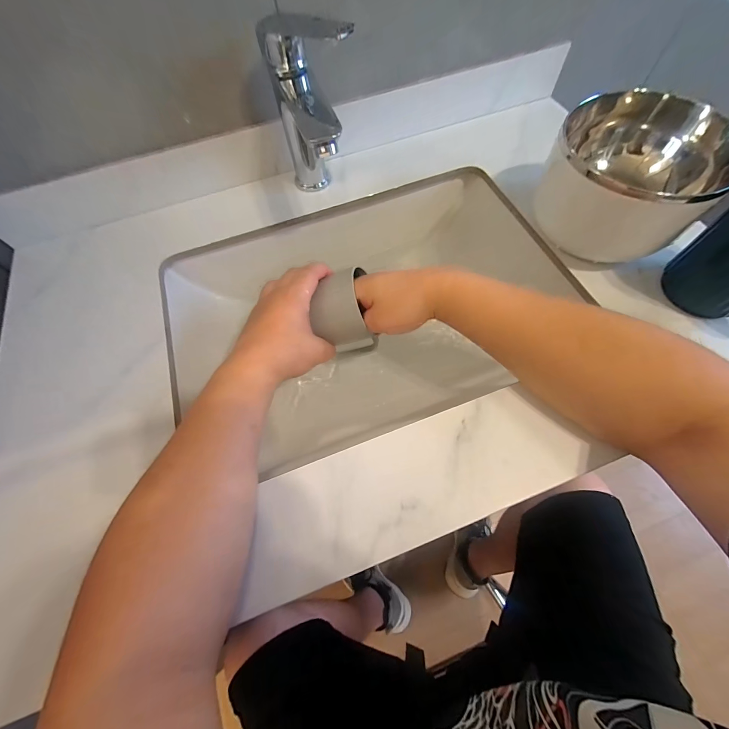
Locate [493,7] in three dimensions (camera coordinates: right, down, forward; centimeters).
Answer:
(71.7, -199.0, 175.9)

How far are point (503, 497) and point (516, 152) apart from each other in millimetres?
456

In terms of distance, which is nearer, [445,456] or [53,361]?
[445,456]

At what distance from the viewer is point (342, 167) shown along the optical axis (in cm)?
44.7

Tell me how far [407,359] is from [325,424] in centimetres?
14.5

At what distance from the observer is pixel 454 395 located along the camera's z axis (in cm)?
36.2

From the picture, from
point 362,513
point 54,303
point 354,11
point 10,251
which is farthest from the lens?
point 354,11

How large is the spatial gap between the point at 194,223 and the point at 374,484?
0.412 meters

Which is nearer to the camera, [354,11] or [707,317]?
[707,317]

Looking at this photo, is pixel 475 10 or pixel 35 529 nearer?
pixel 35 529

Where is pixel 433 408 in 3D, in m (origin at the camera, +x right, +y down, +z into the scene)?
(0.077, 0.049, 0.354)

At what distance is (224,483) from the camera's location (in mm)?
227

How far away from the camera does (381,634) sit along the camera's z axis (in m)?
0.729

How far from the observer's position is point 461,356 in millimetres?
409

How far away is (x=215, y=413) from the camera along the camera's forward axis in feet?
0.809

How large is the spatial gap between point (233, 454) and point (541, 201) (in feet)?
1.311

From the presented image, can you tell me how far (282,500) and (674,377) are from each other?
0.300m

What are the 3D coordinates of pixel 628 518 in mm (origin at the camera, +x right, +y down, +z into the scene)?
(428, 249, 513)

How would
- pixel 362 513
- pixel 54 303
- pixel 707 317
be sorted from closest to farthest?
pixel 362 513, pixel 707 317, pixel 54 303

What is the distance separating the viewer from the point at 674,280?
1.049 ft

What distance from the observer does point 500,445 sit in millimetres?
276

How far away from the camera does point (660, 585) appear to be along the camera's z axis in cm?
44.8

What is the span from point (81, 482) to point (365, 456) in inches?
9.76
